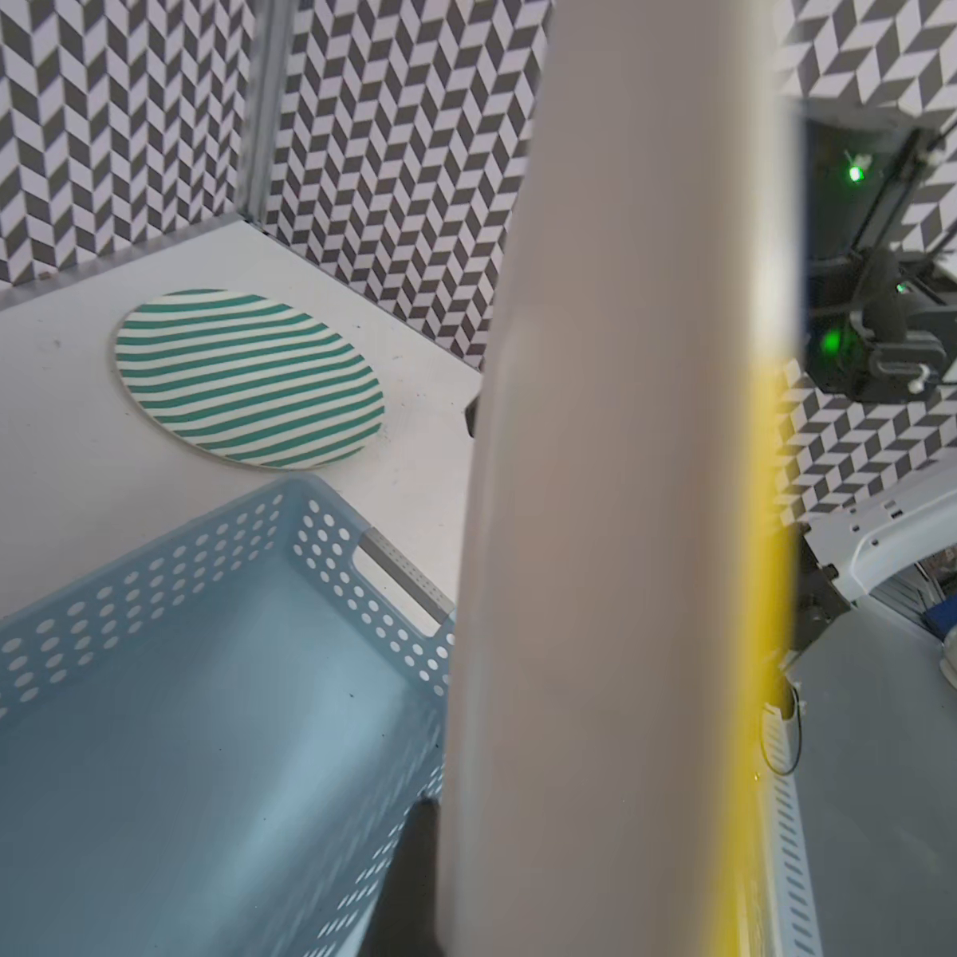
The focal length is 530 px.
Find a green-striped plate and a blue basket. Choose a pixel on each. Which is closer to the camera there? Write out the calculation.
Green-striped plate: at (244, 376), depth ≈ 54.7 cm
Blue basket: at (143, 775), depth ≈ 30.9 cm
Depths: 30.9 < 54.7
Answer: blue basket
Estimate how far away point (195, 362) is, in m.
0.530
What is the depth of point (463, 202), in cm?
66.1
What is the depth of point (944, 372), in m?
0.310
